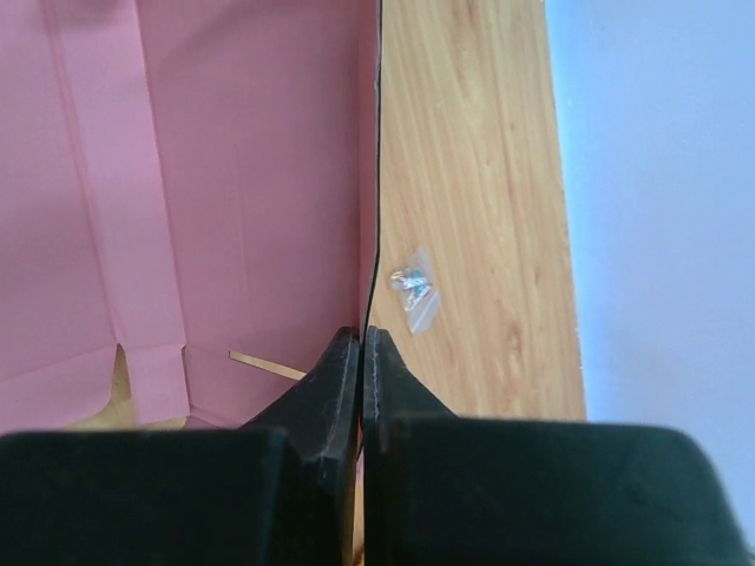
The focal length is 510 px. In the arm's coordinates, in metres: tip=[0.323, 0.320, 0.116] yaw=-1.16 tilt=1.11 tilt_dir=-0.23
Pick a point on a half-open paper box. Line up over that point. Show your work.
Half-open paper box: pixel (123, 144)
Where the gripper would land: (283, 331)
Gap right in the image ≈ -0.026 m
Gap up in the image ≈ 0.064 m
Image right, in the arm's axes = (cos(yaw), sin(yaw)) = (cos(-1.16), sin(-1.16)) = (0.399, -0.917)
Image up, in the arm's axes = (-sin(yaw), cos(yaw)) = (0.917, 0.399)
Move = gap right × image right + gap up × image up = -0.026 × (0.399, -0.917) + 0.064 × (0.917, 0.399) = (0.048, 0.049) m
Goal = tip + move = (0.323, 0.320) + (0.048, 0.049) = (0.371, 0.369) m
Length of the move = √(0.048² + 0.049²) = 0.069 m
Lined up before moving (within 0.02 m)? 0.069 ≥ 0.02, so no
